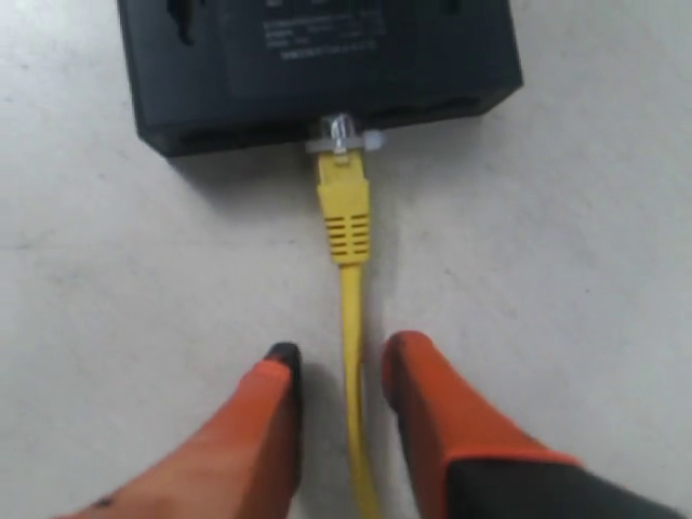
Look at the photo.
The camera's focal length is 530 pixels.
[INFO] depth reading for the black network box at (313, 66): 108 mm.
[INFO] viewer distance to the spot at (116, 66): 130 mm.
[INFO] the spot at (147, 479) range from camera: 69 mm.
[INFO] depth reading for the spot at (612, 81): 145 mm.
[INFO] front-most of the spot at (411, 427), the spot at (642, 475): The spot at (411, 427).
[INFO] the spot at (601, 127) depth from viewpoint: 144 mm.
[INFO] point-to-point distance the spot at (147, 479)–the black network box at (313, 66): 79 mm.
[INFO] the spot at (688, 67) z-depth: 149 mm.
